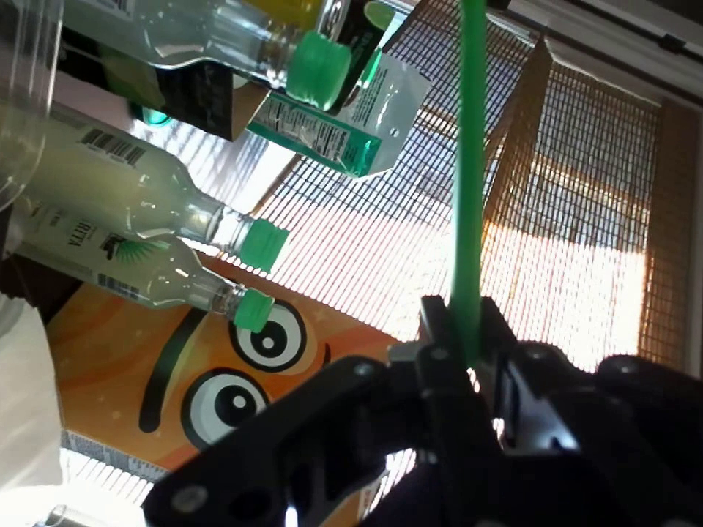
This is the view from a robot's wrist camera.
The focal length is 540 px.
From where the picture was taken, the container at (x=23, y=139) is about 0.21 m away.
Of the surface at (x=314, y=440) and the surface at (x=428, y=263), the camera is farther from the surface at (x=428, y=263).
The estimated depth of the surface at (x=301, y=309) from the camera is 0.51 m.
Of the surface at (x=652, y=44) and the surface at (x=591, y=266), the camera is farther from the surface at (x=652, y=44).
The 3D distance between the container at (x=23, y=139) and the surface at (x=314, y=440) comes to 0.19 m.
